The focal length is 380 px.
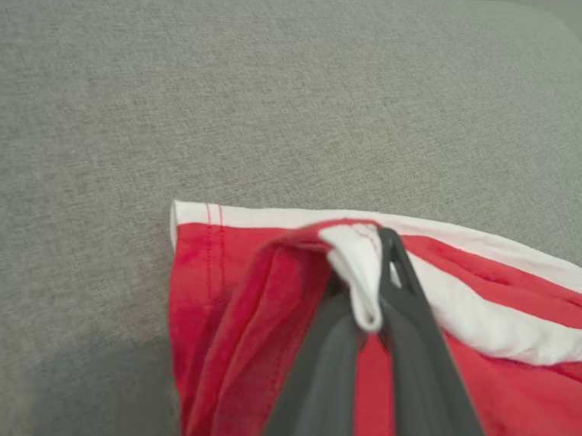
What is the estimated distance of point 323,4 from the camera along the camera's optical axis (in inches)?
9.86

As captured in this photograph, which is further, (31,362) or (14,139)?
(14,139)

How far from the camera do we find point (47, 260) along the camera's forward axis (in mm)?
137

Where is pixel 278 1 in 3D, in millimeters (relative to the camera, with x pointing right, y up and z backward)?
(-7, 134, -235)

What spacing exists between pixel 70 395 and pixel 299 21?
220 mm

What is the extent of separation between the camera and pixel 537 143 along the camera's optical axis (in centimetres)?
28.2

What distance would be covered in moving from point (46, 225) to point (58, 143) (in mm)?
33

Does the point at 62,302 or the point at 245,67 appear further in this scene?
the point at 245,67

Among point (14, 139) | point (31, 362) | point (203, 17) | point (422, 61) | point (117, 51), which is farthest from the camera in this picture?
point (422, 61)

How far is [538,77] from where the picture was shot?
0.329 metres

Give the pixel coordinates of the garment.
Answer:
(544, 408)

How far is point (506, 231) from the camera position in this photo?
225mm

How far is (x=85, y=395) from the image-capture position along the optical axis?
0.413 feet

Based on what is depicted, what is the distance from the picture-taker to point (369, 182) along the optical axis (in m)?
0.198

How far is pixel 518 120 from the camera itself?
0.283 metres

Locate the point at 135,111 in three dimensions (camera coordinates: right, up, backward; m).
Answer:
(-0.064, 0.045, -0.170)

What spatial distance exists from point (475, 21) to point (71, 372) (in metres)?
0.388

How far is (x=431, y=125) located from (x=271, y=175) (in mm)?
124
